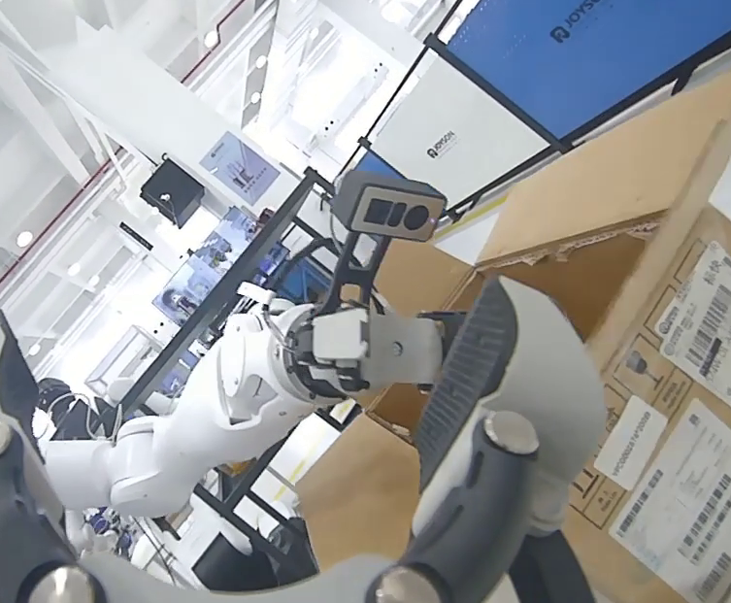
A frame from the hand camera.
(1) Where along the depth axis is the point at (614, 535), counting from the camera? Use m. Number only.
Solution: 0.320
(2) Could you work out the distance between the point at (729, 584) and the point at (614, 535)? Use m. Number only.
Solution: 0.095
(3) Let me check the distance from the point at (80, 51) to the point at (329, 524). Use m. Number only.
Solution: 4.893
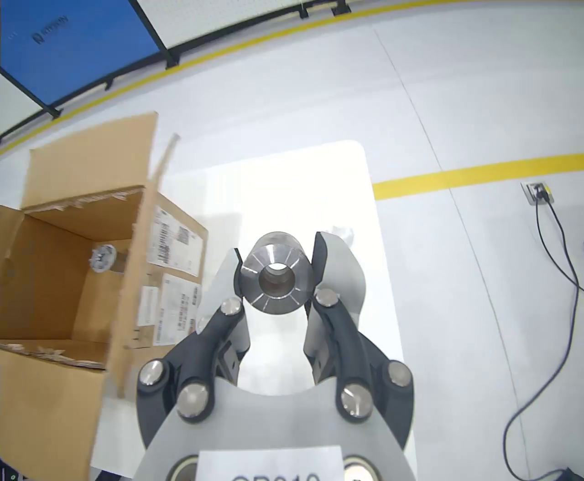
(4) Where along the depth axis is the point at (441, 111), counting from the camera? Use m. Number only.
Solution: 1.131
(5) Could you work out the distance between the point at (453, 146) and the point at (95, 24)? Use m. Number only.
Solution: 2.675
(6) Let me check the distance from the point at (206, 331) to the point at (508, 347). Use m. Number only.
Solution: 1.111
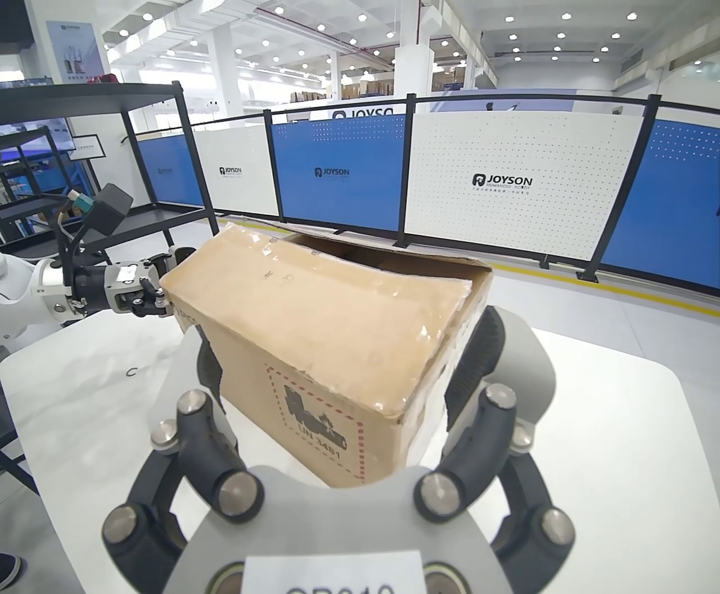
(7) Where along the depth axis is the point at (213, 536), counting from the camera? Use m. Number only.
Solution: 0.052
(8) Could you work out the distance between the point at (73, 32) and the point at (213, 536)? Use m. Number only.
Solution: 4.907
(9) Let me check the distance from the point at (247, 247) to the point at (325, 156). Use m. Number only.
Solution: 2.639
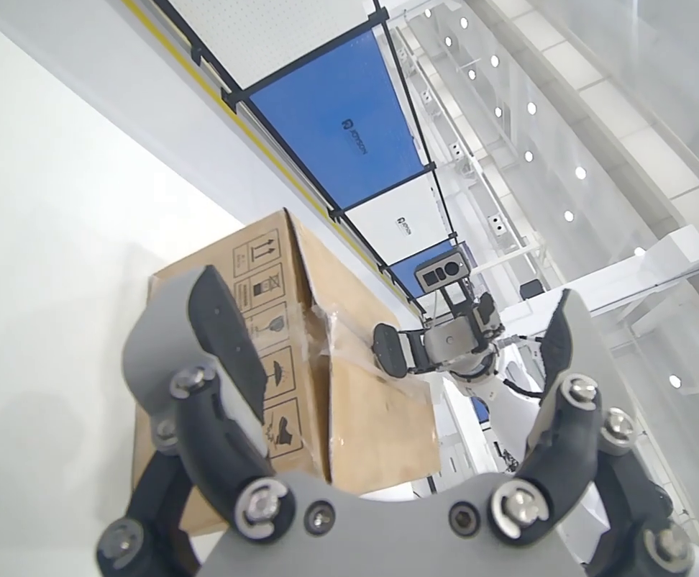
(10) Where along the depth axis is the point at (695, 47), counting from the camera? Use m. Number only.
Solution: 3.188
(11) Could you work out the distance between the point at (267, 38) and the point at (695, 47)? Use m. Number only.
Solution: 4.887
(12) Let me check the distance from the point at (684, 397) to the point at (53, 461). Use m. Number only.
Solution: 7.413
